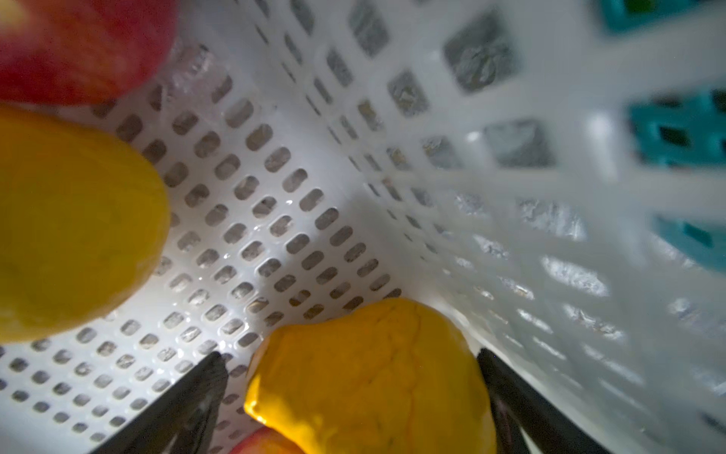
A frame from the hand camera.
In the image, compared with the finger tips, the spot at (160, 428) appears lower.
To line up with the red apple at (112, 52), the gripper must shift left.
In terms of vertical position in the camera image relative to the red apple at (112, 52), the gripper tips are further down.
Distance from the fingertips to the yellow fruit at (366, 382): 14 mm.
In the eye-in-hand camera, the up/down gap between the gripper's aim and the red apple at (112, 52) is 93 mm up.
